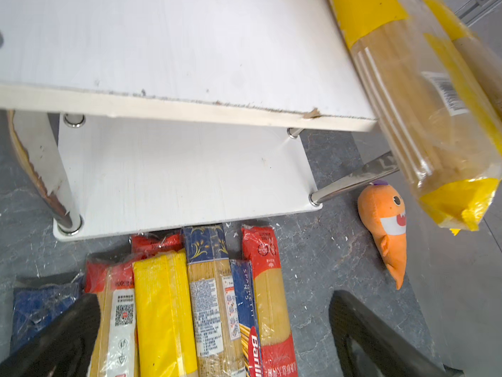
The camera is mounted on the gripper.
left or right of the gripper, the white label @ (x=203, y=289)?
Left.
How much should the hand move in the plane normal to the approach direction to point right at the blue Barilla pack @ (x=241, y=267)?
Right 4.8 cm and down 23.9 cm.
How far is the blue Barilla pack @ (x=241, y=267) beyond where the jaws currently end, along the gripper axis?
24.1 cm.
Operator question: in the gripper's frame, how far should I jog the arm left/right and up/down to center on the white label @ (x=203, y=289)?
Left 1.6 cm and down 21.9 cm.
